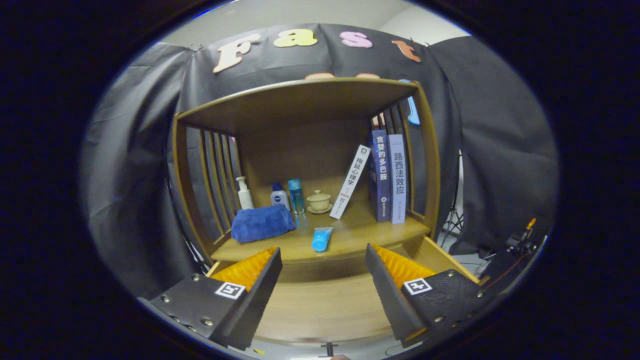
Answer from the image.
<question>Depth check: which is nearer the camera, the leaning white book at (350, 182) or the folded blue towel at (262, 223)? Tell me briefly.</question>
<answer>The folded blue towel.</answer>
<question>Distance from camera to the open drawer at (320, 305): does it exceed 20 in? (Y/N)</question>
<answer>N</answer>
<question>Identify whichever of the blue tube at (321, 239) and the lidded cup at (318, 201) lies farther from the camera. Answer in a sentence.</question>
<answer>I think the lidded cup.</answer>
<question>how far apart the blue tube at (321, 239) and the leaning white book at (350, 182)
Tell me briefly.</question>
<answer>approx 8.0 in</answer>
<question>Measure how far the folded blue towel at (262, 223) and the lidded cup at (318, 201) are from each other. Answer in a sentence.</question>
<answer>They're about 8.0 in apart.</answer>
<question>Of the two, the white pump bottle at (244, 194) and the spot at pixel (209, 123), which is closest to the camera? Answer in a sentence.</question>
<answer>The closer one is the spot at pixel (209, 123).</answer>
